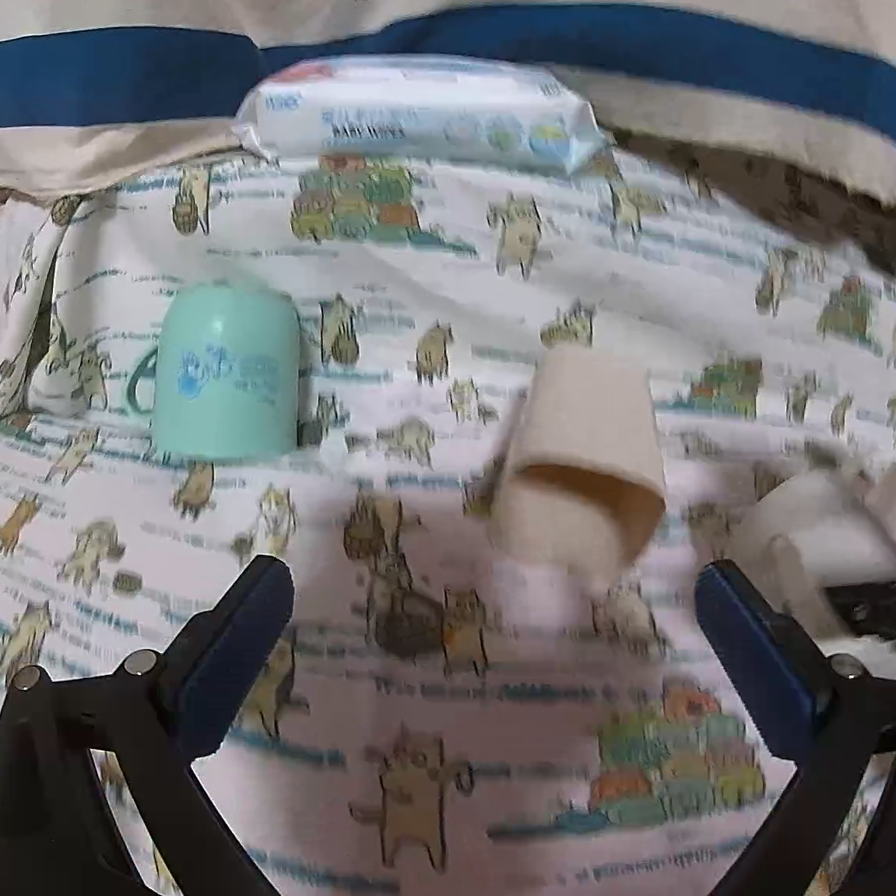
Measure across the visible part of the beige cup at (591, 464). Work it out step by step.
Physical size ≈ 10.8 cm
Edges: (554, 565), (629, 364)
Size in pixels = √((629 - 554)² + (565 - 364)²) = 215 px
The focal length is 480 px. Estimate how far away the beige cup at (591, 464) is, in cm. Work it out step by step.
Depth = focal length · physical size / size in pixels = 480 · 10.8 / 215 = 24.1 cm
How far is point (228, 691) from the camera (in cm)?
7.0
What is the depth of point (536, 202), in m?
0.26
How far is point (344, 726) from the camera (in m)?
0.14
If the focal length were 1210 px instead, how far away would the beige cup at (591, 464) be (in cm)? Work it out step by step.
Depth = focal length · physical size / size in pixels = 1210 · 10.8 / 215 = 60.8 cm
